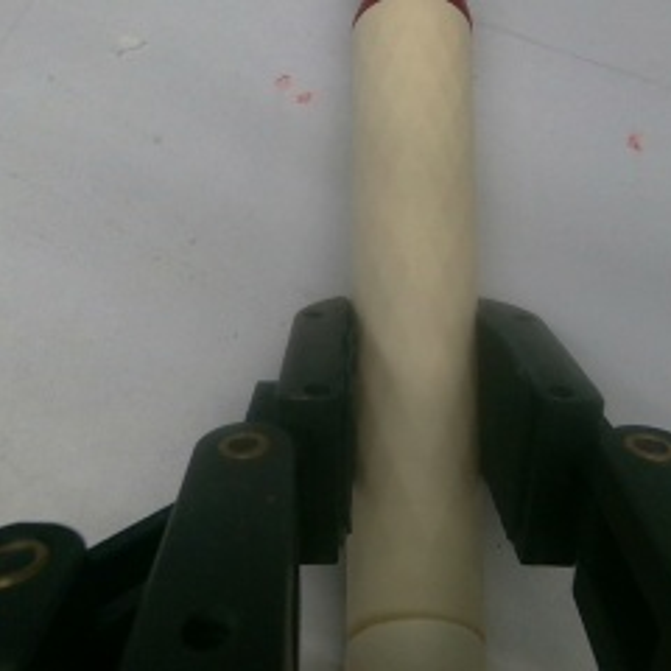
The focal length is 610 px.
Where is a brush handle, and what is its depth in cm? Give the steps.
Location: (412, 239)
Endpoints: (362, 335), (473, 335)
Size in the image = 473 - 362 = 111 px
True size: about 1.7 cm
Distance = focal length * true size / size in the image = 610 * 1.7 / 111 = 9.3 cm
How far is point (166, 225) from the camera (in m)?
0.120
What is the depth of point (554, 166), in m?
0.128
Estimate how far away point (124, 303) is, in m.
0.115
